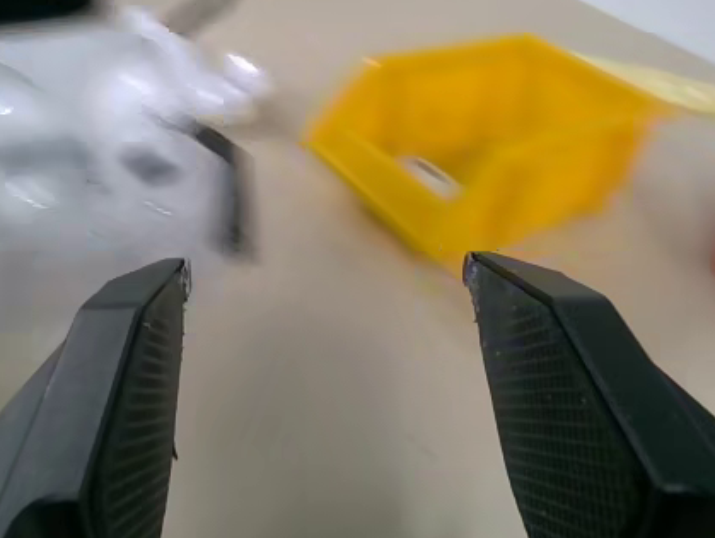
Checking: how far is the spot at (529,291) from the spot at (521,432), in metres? 0.017 metres
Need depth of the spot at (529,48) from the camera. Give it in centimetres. 46.8 centimetres
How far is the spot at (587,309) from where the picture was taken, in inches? 3.1 inches
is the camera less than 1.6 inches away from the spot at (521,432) no
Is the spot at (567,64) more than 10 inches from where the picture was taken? yes
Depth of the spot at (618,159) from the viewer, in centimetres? 40.4 centimetres
